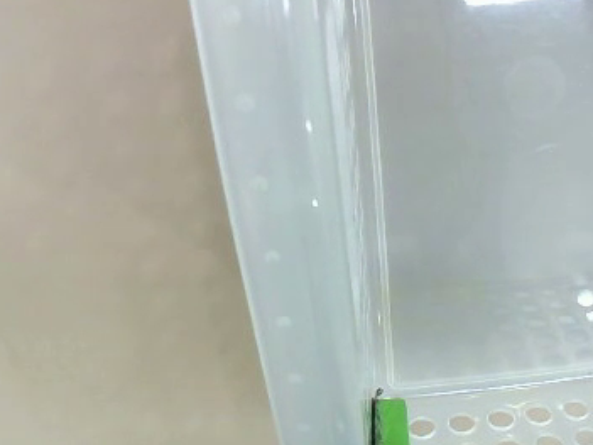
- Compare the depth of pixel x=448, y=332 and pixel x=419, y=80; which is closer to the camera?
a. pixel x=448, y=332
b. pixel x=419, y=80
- b. pixel x=419, y=80
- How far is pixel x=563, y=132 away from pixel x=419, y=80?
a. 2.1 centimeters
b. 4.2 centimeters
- b. 4.2 centimeters
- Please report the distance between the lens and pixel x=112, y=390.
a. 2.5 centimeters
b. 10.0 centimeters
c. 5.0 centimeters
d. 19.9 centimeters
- d. 19.9 centimeters
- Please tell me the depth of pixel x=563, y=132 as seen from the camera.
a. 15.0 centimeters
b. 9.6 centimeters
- a. 15.0 centimeters
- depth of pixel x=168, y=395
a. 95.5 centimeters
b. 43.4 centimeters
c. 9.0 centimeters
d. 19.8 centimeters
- d. 19.8 centimeters
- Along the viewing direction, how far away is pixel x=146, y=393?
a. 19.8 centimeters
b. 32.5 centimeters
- a. 19.8 centimeters
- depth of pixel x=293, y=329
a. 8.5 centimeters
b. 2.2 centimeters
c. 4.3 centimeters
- a. 8.5 centimeters
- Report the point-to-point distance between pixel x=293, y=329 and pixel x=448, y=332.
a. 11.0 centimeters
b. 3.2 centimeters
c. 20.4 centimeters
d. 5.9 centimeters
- a. 11.0 centimeters
